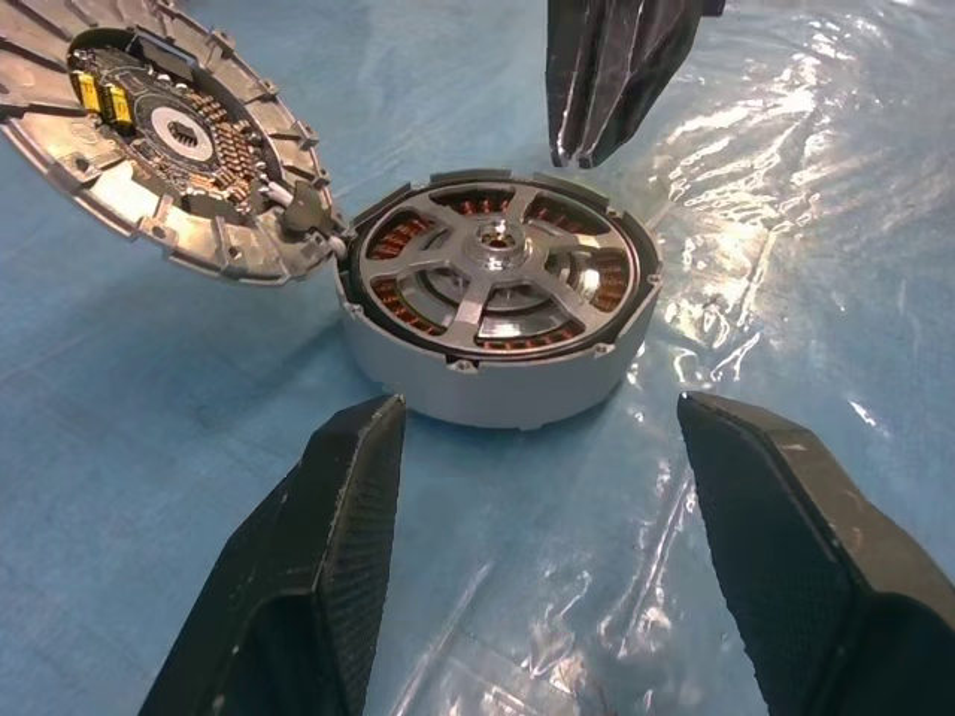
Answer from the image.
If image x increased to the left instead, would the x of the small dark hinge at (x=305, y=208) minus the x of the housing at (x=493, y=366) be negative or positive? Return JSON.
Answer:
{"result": "positive"}
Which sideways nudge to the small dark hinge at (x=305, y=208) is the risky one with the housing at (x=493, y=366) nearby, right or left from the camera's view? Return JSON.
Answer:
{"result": "right"}
